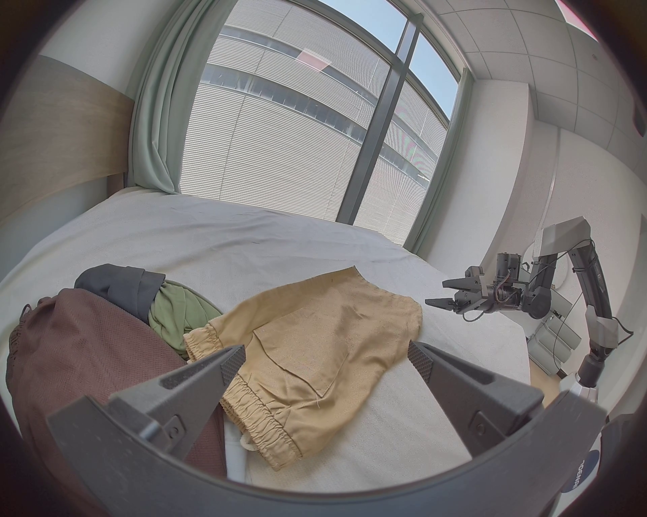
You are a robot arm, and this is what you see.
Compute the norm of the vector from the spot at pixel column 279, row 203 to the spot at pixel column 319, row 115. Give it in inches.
roughly 28.2 in
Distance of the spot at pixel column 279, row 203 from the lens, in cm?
122.9 cm or so.
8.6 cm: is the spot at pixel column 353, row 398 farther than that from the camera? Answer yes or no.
yes
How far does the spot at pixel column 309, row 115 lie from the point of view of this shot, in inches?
I'd estimate 39.6 in.
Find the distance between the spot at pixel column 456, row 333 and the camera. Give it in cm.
Looks like 41.0 cm.
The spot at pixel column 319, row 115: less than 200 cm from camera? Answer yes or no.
yes
